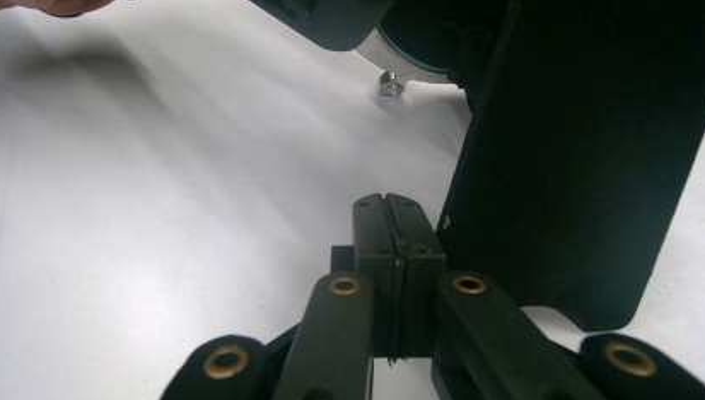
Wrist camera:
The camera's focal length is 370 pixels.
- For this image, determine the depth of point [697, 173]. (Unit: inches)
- Approx. 5.8 in
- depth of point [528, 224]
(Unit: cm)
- Approx. 10.1 cm
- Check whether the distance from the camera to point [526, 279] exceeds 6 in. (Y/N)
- N
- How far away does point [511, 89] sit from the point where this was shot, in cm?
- Approx. 8.8 cm
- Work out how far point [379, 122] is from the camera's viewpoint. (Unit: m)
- Approx. 0.160 m
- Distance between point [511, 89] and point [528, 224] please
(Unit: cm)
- Approx. 3.7 cm
